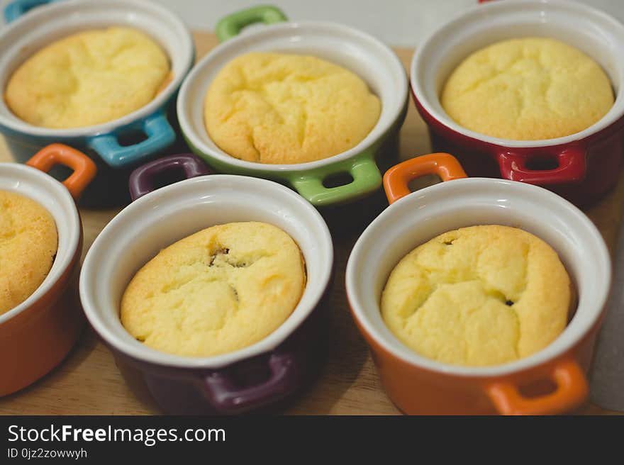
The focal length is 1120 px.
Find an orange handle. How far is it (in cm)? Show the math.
Position in the image: (548, 401)
Opposite edges: (493, 403), (586, 383)
Size in pixels = sqrt((586 - 493)^2 + (403 - 383)^2) = 95 px
True size: about 3.2 cm
Distance from the camera = focal length * true size / size in pixels = 1120 * 3.2 / 95 = 37.7 cm
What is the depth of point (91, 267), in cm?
44.6
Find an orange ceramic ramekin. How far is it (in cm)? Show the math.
Position in the image: (452, 213)
Opposite edges: (395, 166), (559, 412)
Size in pixels = sqrt((559 - 395)^2 + (412 - 166)^2) = 296 px
True size: about 11.1 cm
Distance from the camera = focal length * true size / size in pixels = 1120 * 11.1 / 296 = 42.0 cm
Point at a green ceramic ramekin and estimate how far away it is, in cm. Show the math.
Position in the image: (313, 45)
Opposite edges: (196, 66), (396, 130)
Size in pixels = sqrt((396 - 196)^2 + (130 - 66)^2) = 210 px
True size: about 9.8 cm
Distance from the camera = focal length * true size / size in pixels = 1120 * 9.8 / 210 = 52.3 cm
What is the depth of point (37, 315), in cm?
44.2
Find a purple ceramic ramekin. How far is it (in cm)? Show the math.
Position in the image: (176, 222)
Opposite edges: (150, 163), (263, 410)
Size in pixels = sqrt((263 - 150)^2 + (410 - 163)^2) = 272 px
True size: about 10.7 cm
Distance from the camera = focal length * true size / size in pixels = 1120 * 10.7 / 272 = 44.1 cm
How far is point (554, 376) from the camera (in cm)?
38.6
